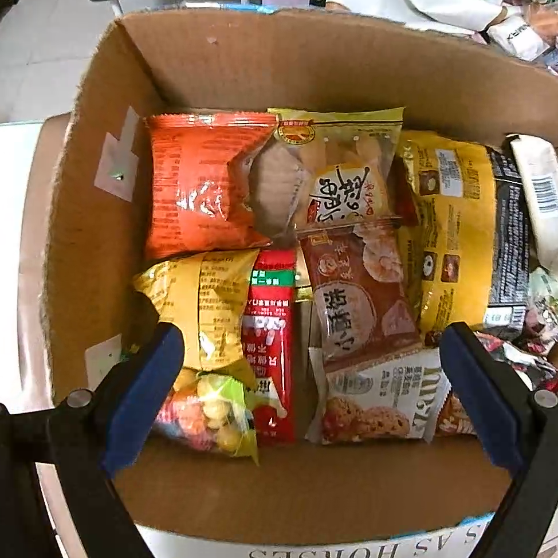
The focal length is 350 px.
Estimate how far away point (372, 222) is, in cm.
20.1
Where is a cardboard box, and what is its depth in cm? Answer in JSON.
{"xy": [309, 495], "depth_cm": 15.2}
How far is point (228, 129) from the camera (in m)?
0.188
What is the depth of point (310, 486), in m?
0.161
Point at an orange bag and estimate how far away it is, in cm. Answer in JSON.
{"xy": [200, 153], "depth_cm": 18.1}
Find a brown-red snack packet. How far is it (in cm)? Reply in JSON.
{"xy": [353, 262], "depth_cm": 19.3}
